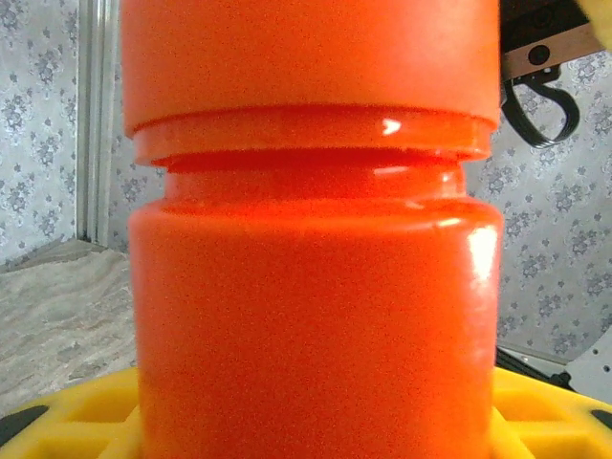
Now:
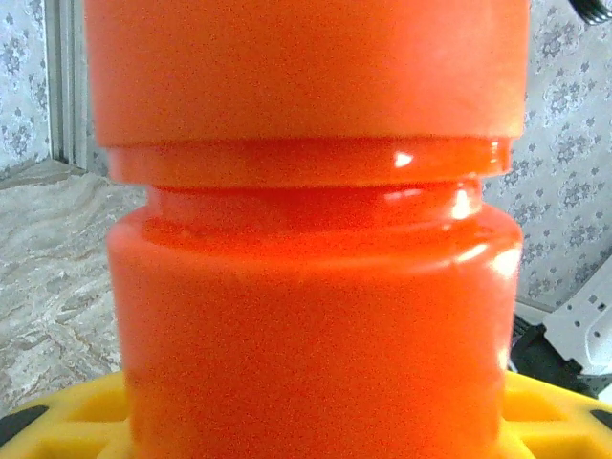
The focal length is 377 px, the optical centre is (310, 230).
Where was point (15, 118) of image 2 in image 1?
[46, 203]
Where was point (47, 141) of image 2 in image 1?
[73, 223]
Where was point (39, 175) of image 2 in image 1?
[63, 253]
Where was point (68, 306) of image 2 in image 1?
[75, 375]
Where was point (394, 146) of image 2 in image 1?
moved
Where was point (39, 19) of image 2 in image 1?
[72, 120]
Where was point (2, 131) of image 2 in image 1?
[33, 215]
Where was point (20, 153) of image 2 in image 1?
[48, 234]
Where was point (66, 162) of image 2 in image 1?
[89, 241]
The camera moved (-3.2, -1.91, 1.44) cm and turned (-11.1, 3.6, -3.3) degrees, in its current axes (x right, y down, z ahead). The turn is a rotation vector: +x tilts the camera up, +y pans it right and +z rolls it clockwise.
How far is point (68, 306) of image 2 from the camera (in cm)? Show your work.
Same point in image 1: (75, 375)
Lens distortion: small
Without the rotation = (75, 375) rotated by (11.1, -3.6, 3.3) degrees = (48, 286)
Disparity in x = 48 − 68 = -20 px
Pixels from centre = 48 − 310 = -262 px
Depth = (focal length × move right − pixels from centre × move ahead) ÷ disparity = (377 × (-3.2) − (-262) × 1.44) ÷ (-20) = (-1206.4 − (-377.28)) ÷ (-20) = -829.12 ÷ (-20) = 41.5 cm
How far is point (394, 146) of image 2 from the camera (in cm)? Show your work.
Same point in image 1: it moved, so can't triangulate
Estimated depth ≈ 4.7 cm
